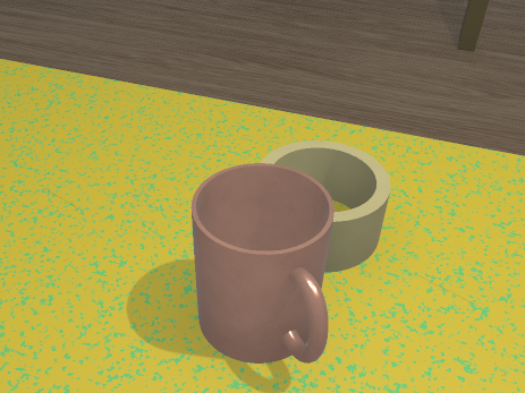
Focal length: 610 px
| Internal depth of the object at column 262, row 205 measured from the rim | 91 mm |
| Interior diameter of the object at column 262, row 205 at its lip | 74 mm |
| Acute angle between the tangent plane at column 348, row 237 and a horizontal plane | 90 deg |
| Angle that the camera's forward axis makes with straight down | 51 deg |
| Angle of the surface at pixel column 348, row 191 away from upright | 0 deg |
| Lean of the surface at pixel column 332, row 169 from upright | 0 deg |
